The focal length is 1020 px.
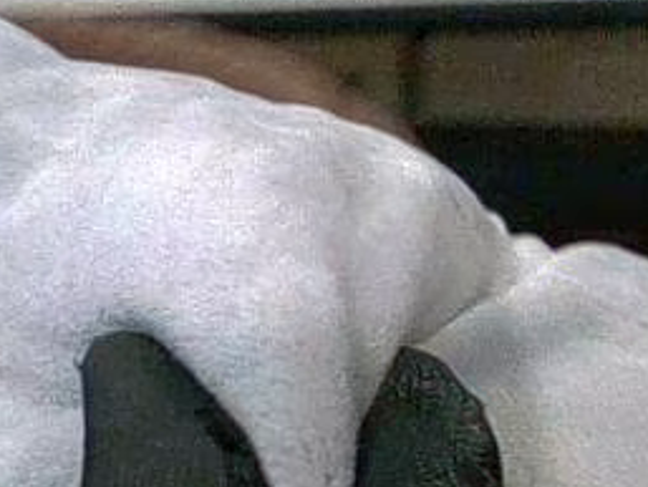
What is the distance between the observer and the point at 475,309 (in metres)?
0.12

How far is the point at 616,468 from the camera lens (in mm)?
114

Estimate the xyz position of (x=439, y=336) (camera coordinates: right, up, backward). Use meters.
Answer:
(0.013, -0.011, -0.121)

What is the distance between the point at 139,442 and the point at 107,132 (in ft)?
0.17

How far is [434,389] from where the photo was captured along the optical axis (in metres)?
0.08

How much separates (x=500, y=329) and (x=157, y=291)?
51mm

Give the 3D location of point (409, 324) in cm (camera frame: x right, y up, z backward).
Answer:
(0.8, -0.8, -9.6)

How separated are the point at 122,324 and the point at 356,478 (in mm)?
31

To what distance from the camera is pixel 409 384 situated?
8.2 cm

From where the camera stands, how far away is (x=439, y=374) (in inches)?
3.35

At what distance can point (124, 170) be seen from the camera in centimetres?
10.4

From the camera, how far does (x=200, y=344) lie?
0.08 m

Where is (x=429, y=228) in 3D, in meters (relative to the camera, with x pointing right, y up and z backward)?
(0.010, 0.001, -0.106)

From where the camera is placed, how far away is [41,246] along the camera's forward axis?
10.5 centimetres

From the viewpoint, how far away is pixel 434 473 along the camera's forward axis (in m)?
0.07

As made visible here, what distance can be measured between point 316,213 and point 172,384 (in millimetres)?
24
